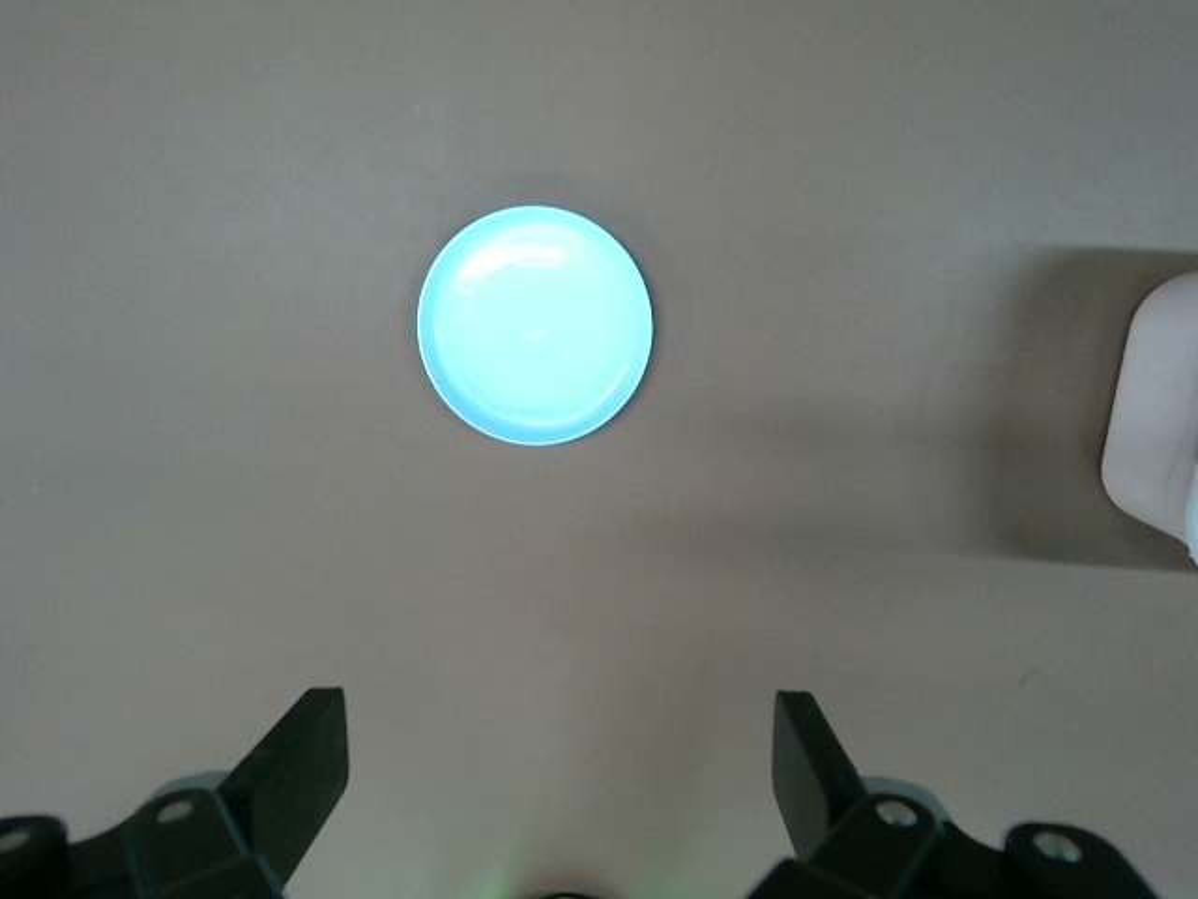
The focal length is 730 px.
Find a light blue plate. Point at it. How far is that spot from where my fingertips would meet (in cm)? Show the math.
Where the fingertips would meet: at (559, 732), depth ≈ 16.4 cm
Light blue plate: at (534, 319), depth ≈ 58.2 cm
Forward = object depth − fingertip depth = 58.2 − 16.4 = 41.8 cm
Right of the fingertips ≈ -4.6 cm
Down from the fingertips ≈ -17.3 cm
Distance = √(forward² + right² + down²) = √(41.8² + (-4.6)² + (-17.3)²) = 45.5 cm
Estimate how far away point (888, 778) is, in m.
0.659
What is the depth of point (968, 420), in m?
0.593
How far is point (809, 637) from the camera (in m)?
0.634
